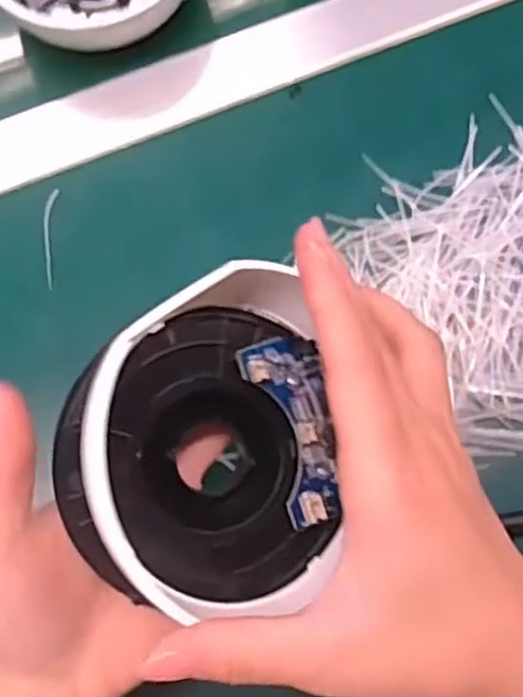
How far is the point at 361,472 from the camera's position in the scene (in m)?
0.198

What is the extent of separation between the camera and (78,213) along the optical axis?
37.9 cm

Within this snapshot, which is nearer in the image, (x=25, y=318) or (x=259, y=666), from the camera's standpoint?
(x=259, y=666)

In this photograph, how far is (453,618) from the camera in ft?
0.639

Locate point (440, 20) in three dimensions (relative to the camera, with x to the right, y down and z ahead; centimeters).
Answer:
(10.0, -18.4, 41.1)

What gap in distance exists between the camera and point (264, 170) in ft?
1.269

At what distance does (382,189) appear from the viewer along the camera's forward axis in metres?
0.375

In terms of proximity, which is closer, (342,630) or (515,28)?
(342,630)

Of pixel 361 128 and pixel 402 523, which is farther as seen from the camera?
pixel 361 128

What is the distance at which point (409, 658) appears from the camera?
194mm

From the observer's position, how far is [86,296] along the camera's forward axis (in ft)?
1.206

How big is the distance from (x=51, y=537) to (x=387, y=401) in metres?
0.118

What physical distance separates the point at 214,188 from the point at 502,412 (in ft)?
0.604

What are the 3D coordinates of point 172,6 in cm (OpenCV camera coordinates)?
(-4.8, -18.6, 39.9)

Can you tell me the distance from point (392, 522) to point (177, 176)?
24.9cm

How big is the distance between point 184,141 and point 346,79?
9.3 cm

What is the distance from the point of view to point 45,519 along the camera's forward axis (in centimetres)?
23.6

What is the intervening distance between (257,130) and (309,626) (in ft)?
0.891

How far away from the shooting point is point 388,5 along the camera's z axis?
0.416 m

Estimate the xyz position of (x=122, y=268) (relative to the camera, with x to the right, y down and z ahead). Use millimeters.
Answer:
(-71, -41, 372)

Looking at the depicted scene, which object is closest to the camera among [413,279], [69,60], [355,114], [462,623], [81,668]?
[462,623]

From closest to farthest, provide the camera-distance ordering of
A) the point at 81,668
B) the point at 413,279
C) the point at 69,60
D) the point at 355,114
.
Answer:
1. the point at 81,668
2. the point at 413,279
3. the point at 355,114
4. the point at 69,60

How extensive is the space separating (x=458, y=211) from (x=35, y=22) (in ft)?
0.796
